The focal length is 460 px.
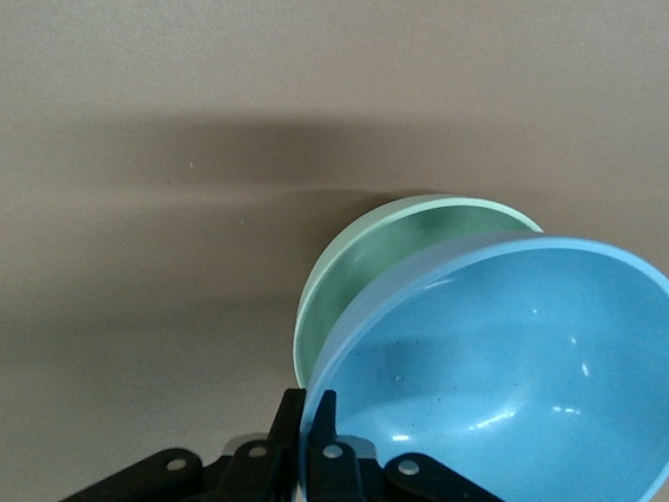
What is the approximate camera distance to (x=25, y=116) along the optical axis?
0.620 feet

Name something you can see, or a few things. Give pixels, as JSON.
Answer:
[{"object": "green bowl", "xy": [362, 276]}]

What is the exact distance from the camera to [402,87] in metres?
0.218

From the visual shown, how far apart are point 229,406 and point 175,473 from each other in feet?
0.557

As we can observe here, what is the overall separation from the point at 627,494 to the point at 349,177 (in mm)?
168

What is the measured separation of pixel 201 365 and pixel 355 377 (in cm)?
12.0

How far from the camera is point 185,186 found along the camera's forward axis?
0.215m

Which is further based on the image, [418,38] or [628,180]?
[628,180]

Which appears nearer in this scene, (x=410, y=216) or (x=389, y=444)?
(x=389, y=444)

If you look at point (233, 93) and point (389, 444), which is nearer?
point (389, 444)

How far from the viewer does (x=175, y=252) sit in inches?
8.91

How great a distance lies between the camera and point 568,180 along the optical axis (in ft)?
0.850

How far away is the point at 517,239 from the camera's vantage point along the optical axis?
13.4 cm

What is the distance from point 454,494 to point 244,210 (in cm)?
16.2

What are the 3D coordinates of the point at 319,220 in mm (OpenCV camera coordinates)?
(-8, -16, 236)

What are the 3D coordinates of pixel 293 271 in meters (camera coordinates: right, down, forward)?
(-0.022, 0.011, 0.245)

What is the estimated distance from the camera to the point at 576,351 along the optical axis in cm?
16.9

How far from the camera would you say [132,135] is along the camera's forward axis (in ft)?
0.659
